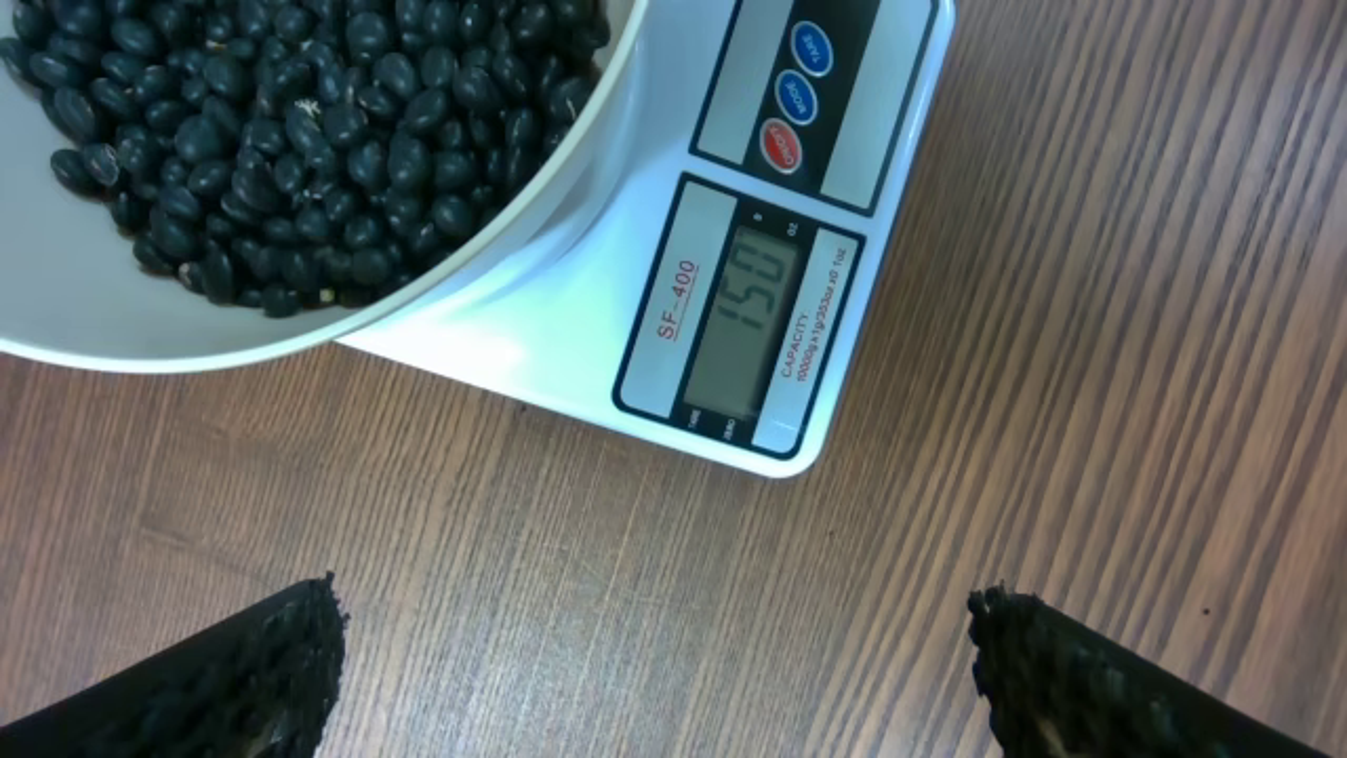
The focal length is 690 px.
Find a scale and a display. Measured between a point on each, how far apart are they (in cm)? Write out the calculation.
Scale: at (661, 323), depth ~ 18.8 cm
Display: at (741, 337), depth ~ 19.1 cm
Gap in the image plane ~ 2.3 cm
Depth gap = 19.1 - 18.8 = 0.3 cm
Straight-line distance = sqrt(gap in the image plane**2 + depth gap**2) = sqrt(2.3**2 + 0.3**2) = 2.3 cm
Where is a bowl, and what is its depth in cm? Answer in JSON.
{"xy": [99, 316], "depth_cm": 12.8}
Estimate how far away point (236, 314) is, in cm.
15.2
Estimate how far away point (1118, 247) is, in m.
0.207
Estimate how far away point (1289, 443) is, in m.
0.207
